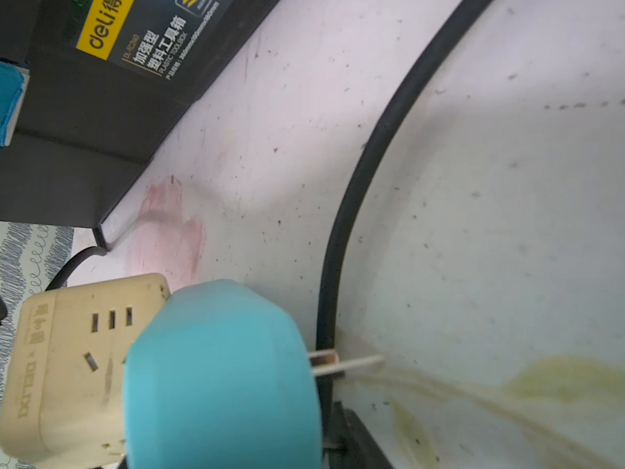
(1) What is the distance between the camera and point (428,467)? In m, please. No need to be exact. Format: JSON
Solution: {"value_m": 0.12}
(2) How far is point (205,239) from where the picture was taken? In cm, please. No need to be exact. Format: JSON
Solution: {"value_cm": 21}
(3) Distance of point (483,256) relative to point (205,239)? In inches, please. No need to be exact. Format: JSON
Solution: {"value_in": 6}
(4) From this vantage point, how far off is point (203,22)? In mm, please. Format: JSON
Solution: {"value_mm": 176}
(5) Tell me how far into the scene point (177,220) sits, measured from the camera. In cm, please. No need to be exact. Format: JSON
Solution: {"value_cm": 24}
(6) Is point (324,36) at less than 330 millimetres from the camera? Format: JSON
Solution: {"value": true}
